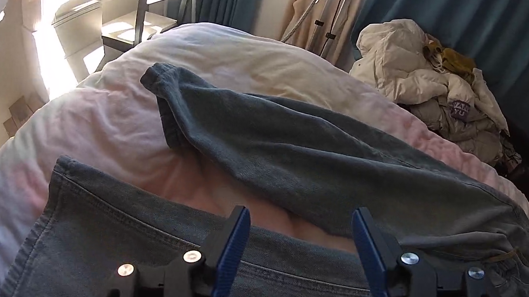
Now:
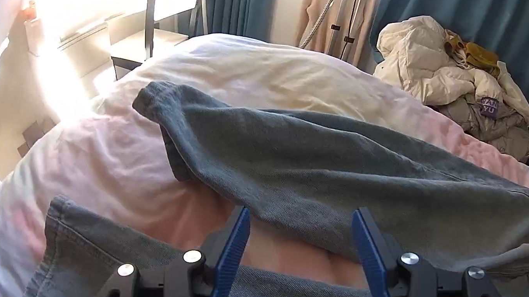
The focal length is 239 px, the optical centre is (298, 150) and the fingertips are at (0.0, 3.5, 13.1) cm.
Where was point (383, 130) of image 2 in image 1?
[347, 119]
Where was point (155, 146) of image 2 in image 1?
[150, 118]
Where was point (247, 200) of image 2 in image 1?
[227, 162]
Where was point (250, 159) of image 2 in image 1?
[231, 131]
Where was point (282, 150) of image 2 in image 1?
[257, 126]
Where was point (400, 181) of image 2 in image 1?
[357, 161]
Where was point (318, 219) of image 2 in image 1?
[282, 182]
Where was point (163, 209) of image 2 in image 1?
[155, 170]
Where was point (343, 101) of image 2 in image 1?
[314, 92]
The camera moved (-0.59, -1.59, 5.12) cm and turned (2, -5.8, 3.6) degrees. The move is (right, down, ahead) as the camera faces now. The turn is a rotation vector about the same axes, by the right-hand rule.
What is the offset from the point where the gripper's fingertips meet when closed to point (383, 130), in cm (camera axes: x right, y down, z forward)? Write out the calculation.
Match in image 1: (347, 119)
Lens distortion: too large to triangulate
Estimated depth ≈ 30.2 cm
Right of the camera ≈ 11.2 cm
Down from the camera ≈ -2.7 cm
Offset = (right, down, depth) - fingertips = (11.2, -2.7, 30.2) - (0.0, 3.5, 13.1) = (11.2, -6.2, 17.1) cm
Is that point where the fingertips would close? no
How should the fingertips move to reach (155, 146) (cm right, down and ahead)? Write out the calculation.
Match in image 1: (150, 118)
Lens distortion: too large to triangulate
Estimated depth ≈ 23.3 cm
Right of the camera ≈ -16.1 cm
Down from the camera ≈ -0.5 cm
Offset = (right, down, depth) - fingertips = (-16.1, -0.5, 23.3) - (0.0, 3.5, 13.1) = (-16.1, -4.0, 10.2) cm
Is that point where the fingertips would close? no
